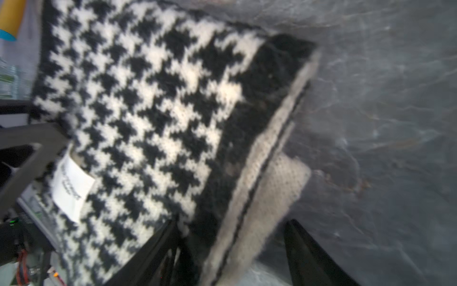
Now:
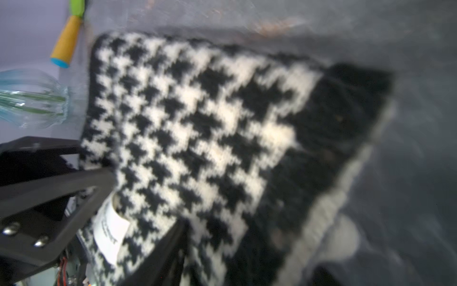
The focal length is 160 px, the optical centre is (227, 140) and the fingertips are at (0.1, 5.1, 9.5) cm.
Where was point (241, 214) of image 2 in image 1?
[204, 161]
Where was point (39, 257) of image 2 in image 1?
out of view
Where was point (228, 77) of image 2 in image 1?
[190, 38]
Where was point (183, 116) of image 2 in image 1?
[149, 75]
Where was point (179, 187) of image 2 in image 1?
[143, 144]
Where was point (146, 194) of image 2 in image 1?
[111, 152]
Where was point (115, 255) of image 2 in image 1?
[78, 211]
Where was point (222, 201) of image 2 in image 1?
[186, 153]
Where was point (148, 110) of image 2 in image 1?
[114, 68]
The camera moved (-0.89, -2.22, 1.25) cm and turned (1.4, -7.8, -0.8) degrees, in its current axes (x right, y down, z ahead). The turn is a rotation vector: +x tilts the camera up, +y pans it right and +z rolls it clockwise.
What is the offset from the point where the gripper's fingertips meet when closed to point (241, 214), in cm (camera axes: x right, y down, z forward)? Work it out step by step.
In image 1: (204, 161)
Lens distortion: small
Without the rotation = (204, 161) rotated by (-1.4, 7.8, 0.8) degrees = (226, 165)
Shift in y = 165 - 214 = -49 px
Pixels from centre = 165 - 140 = 25 px
Depth = (focal length × move down - pixels from centre × move ahead) / shift = (160 × (-2.22) - 25 × 1.25) / (-49) = (-355.2 - 31.25) / (-49) = -386.45 / (-49) = 7.9 cm
Right of the camera ≈ 0.6 cm
Down from the camera ≈ 3.4 cm
Offset = (right, down, depth) - fingertips = (0.6, 3.4, 7.9) - (0.1, 5.1, 9.5) = (0.5, -1.7, -1.6) cm
Between the fingers? no
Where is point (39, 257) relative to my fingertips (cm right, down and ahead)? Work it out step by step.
In image 1: out of view, so can't triangulate
Estimated depth ≈ 11.2 cm
Right of the camera ≈ -13.2 cm
Down from the camera ≈ 7.6 cm
Offset = (right, down, depth) - fingertips = (-13.2, 7.6, 11.2) - (0.1, 5.1, 9.5) = (-13.3, 2.5, 1.7) cm
Between the fingers? no
